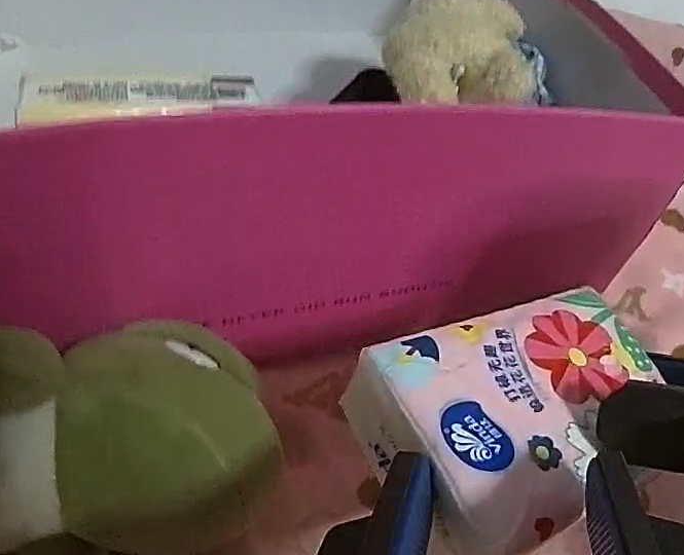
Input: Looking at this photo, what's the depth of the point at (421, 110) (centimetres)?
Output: 16
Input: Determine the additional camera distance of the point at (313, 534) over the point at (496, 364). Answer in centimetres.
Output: 4
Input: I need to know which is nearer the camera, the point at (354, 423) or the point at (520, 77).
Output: point at (354, 423)
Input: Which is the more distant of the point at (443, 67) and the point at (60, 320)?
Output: point at (443, 67)
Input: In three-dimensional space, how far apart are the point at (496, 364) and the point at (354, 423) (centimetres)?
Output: 4
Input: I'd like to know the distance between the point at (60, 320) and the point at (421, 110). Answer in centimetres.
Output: 11
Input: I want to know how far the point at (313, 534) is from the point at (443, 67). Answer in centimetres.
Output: 17
